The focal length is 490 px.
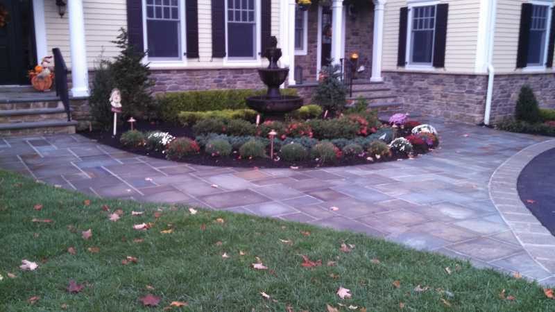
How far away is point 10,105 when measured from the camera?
8906 mm

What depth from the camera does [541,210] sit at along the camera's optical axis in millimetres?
5262

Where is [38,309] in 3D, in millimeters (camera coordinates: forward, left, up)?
(2807, 1355, -871)

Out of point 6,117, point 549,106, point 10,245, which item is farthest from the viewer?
point 549,106

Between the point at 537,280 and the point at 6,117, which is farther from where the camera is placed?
the point at 6,117

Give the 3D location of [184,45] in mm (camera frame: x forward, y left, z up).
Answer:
(11203, 2096, 2504)

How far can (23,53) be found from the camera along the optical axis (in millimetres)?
10117

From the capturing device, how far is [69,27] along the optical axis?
977cm

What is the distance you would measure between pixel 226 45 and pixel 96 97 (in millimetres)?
3707

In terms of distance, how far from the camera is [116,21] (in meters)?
10.4

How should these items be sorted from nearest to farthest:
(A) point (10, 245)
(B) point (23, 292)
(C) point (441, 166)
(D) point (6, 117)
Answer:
1. (B) point (23, 292)
2. (A) point (10, 245)
3. (C) point (441, 166)
4. (D) point (6, 117)

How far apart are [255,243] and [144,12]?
8.27 meters

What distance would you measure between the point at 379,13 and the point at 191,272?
40.0 feet

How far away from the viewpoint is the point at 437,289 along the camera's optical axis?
10.3 ft

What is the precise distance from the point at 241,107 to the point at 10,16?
5.07m

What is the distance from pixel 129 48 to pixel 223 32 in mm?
2879

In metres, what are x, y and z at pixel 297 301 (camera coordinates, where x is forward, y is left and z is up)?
(2.95, -0.12, -0.87)

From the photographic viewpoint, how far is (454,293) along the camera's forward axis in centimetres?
310

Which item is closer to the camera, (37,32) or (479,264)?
(479,264)

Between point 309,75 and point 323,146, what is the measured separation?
301 inches

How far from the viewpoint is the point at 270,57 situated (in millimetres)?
9148

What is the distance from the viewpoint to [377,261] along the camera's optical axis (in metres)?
3.57
